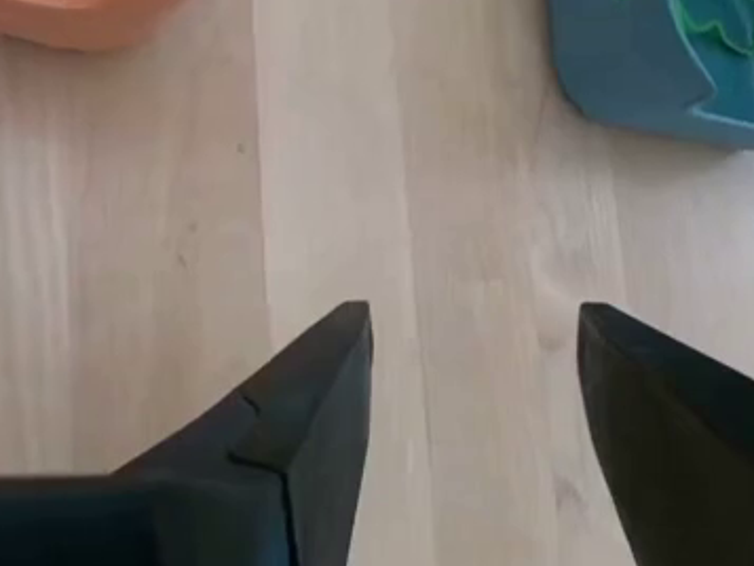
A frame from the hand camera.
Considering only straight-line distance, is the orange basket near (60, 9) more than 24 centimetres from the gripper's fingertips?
No
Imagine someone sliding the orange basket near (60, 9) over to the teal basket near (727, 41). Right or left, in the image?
Right
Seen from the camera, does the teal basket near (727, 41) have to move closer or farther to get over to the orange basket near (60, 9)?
Closer
